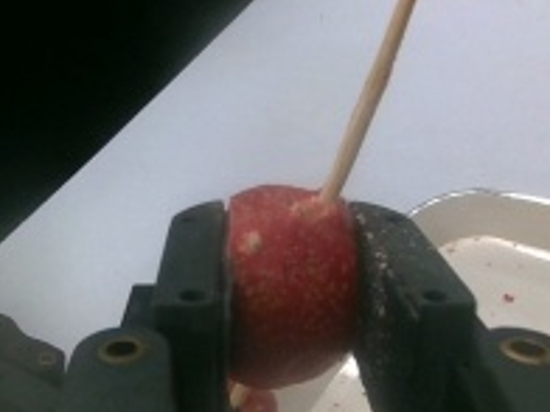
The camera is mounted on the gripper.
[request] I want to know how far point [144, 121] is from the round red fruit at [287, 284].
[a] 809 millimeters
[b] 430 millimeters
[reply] [b]
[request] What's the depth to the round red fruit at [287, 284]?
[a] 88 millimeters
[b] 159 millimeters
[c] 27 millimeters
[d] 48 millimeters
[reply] [a]
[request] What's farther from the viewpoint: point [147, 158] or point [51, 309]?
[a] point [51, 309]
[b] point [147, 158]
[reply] [b]
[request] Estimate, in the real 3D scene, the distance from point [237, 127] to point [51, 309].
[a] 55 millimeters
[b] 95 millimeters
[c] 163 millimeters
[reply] [c]
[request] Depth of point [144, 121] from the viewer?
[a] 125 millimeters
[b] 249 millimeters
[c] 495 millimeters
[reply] [c]
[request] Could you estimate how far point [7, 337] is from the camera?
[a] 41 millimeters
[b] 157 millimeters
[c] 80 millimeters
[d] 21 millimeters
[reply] [b]
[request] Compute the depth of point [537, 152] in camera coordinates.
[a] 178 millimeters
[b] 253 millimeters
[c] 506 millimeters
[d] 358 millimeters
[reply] [b]
